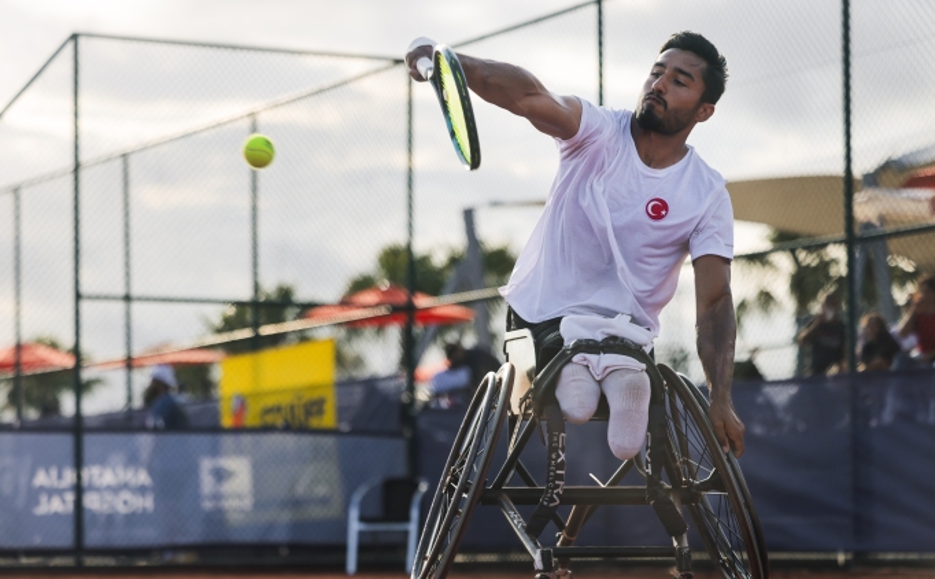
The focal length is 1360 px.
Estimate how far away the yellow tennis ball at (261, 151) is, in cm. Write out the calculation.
Edges: (258, 133), (258, 169)
Real span ≈ 26.9 cm
Span in pixels = 169 − 133 = 36 px
Depth = focal length × real span / span in pixels = 1360 × 26.9 / 36 = 1016.2 cm
